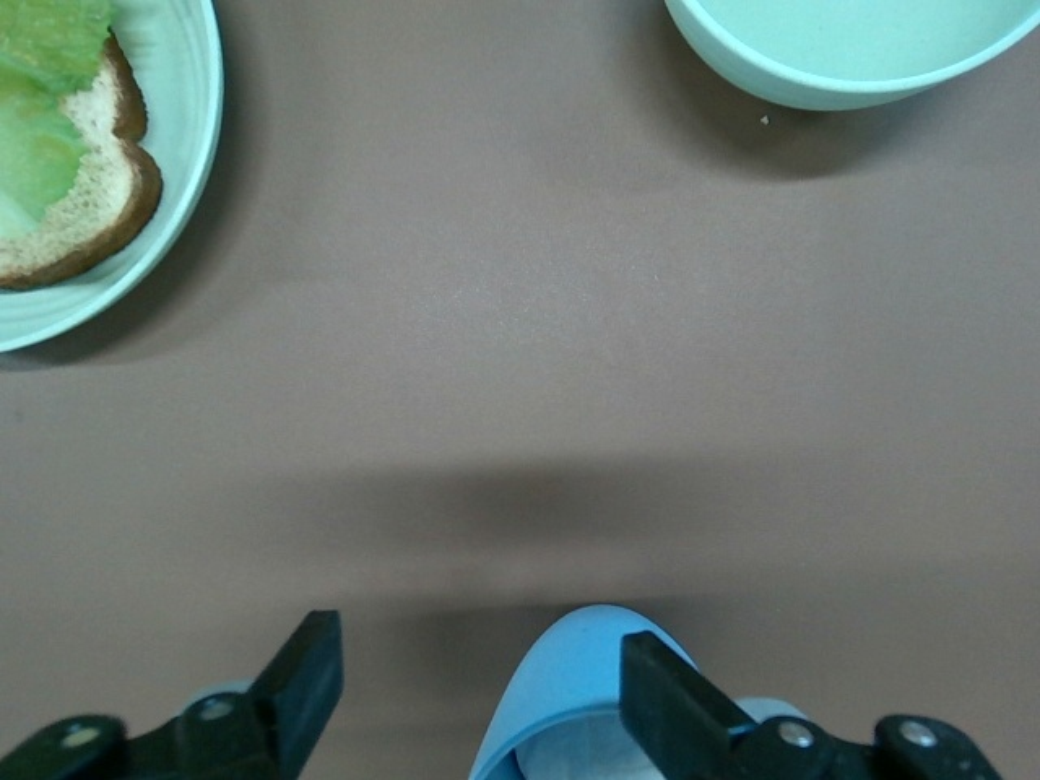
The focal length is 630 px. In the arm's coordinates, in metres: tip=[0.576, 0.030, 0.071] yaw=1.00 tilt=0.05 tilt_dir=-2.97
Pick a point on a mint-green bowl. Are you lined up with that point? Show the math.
Mint-green bowl: pixel (821, 56)
Spot straight below the gripper: (506, 547)
Offset right in the image ≈ 0.118 m
Offset up in the image ≈ 0.178 m
Image right, in the arm's axes = (cos(yaw), sin(yaw)) = (cos(1.00), sin(1.00)) = (0.540, 0.841)
Image up, in the arm's axes = (-sin(yaw), cos(yaw)) = (-0.841, 0.540)
Move = offset right · image right + offset up · image up = 0.118 · (0.540, 0.841) + 0.178 · (-0.841, 0.540) = (-0.086, 0.195) m
Target = tip + move = (0.576, 0.030) + (-0.086, 0.195) = (0.490, 0.225) m
Length of the move = √((-0.086)² + 0.195²) = 0.213 m
Lined up (within 0.02 m)? 0.213 ≥ 0.02, so no
